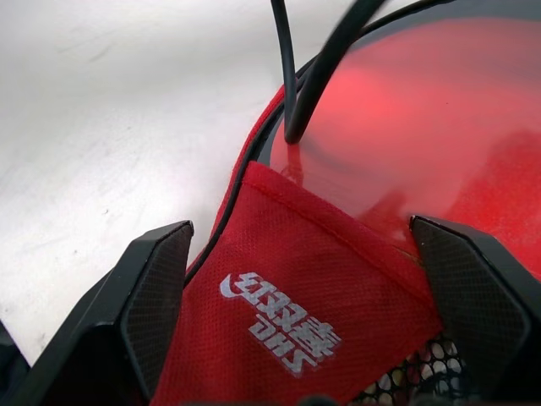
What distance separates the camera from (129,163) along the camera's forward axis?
0.513 ft

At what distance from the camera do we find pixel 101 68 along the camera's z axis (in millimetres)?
199

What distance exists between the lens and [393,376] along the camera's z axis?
9.0 centimetres

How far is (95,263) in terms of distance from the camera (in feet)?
0.43

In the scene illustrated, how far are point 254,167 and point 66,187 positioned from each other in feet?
0.32

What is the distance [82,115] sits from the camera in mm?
181

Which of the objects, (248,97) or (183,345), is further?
(248,97)

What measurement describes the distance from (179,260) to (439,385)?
0.257 ft

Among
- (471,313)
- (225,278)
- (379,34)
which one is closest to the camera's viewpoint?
(471,313)

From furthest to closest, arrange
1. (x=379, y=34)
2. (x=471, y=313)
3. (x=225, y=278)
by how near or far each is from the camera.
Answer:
(x=379, y=34), (x=225, y=278), (x=471, y=313)

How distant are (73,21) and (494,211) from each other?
275 mm

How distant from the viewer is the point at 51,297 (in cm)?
12.8

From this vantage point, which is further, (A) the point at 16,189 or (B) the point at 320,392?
(A) the point at 16,189

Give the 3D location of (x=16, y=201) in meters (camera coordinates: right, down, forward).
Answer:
(-0.118, -0.001, 0.155)

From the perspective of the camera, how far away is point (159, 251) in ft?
0.25

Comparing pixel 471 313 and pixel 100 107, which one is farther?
pixel 100 107

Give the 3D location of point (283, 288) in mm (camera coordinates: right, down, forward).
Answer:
(5, 24, 95)

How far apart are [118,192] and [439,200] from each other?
0.13 m

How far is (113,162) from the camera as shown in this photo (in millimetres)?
158

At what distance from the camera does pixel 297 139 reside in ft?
0.41

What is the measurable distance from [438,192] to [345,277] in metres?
0.05

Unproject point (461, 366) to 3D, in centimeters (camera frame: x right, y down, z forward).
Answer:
(5.3, 4.5, 9.0)

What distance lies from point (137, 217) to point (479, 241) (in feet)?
0.40
